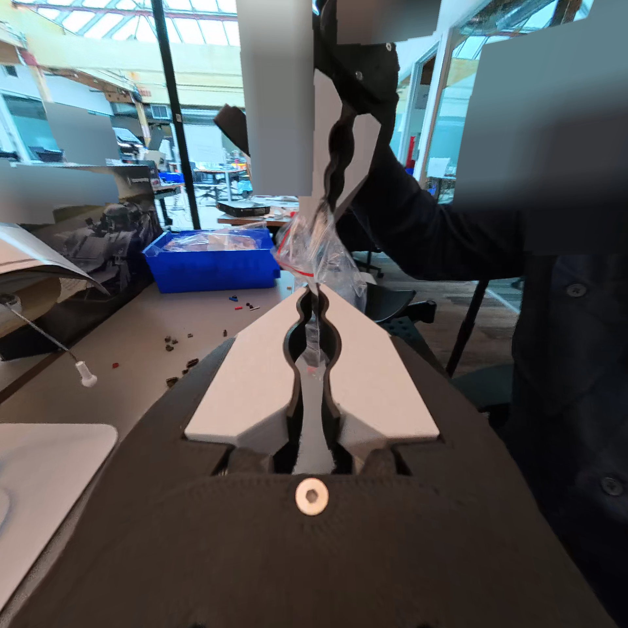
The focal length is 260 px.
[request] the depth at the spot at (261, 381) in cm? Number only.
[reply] 7.7
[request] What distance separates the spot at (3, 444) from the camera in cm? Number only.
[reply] 28.4
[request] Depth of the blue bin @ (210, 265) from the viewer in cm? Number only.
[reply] 59.7
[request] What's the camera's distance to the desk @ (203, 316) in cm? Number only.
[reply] 53.9
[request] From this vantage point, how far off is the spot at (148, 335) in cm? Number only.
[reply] 47.2
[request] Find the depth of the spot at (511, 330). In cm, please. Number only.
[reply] 187.0
